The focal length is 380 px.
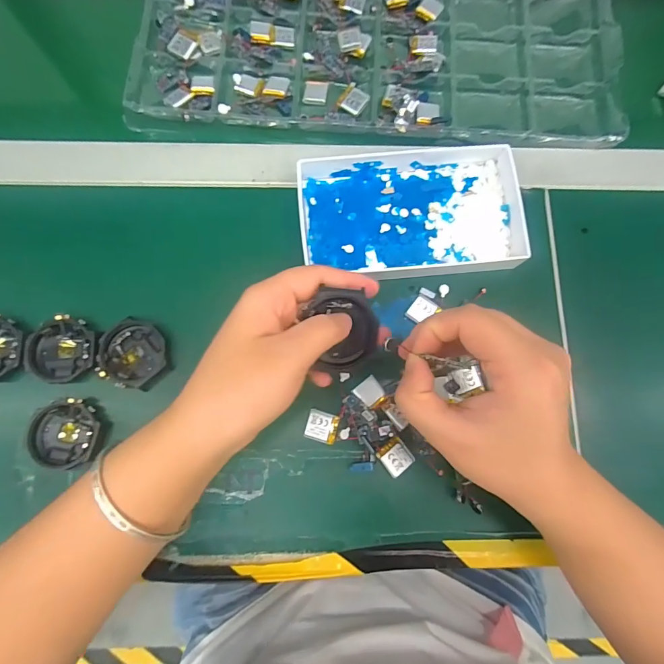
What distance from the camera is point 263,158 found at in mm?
334

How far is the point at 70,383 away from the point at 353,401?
0.706 feet

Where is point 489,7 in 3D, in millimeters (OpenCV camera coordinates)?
(159, -327, 381)

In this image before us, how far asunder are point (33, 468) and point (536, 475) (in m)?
0.334

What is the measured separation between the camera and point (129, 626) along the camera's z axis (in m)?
0.910

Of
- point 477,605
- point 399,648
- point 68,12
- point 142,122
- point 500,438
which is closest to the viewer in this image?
point 500,438

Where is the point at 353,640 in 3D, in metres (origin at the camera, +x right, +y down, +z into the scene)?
(0.016, 0.234, 0.287)

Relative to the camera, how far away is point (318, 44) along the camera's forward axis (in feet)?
1.165

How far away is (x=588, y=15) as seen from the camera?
37.2cm

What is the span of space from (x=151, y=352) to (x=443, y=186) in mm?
275

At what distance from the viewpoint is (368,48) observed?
13.87 inches

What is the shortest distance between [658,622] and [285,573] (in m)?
0.224

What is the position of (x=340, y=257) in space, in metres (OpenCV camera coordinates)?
(0.007, -0.061, 0.311)

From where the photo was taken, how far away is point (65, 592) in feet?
0.637

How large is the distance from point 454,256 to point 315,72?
0.715 feet

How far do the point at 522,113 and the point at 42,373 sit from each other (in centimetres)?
46.2

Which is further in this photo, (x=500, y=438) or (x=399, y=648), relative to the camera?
(x=399, y=648)

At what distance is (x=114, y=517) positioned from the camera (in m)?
0.185

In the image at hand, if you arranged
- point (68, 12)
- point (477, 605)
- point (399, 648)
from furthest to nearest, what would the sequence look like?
1. point (68, 12)
2. point (477, 605)
3. point (399, 648)

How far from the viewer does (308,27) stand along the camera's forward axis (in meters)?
0.358

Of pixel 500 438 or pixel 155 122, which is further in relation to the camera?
pixel 155 122

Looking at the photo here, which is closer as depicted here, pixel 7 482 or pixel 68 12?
pixel 7 482

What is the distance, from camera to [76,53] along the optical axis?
2.275 ft
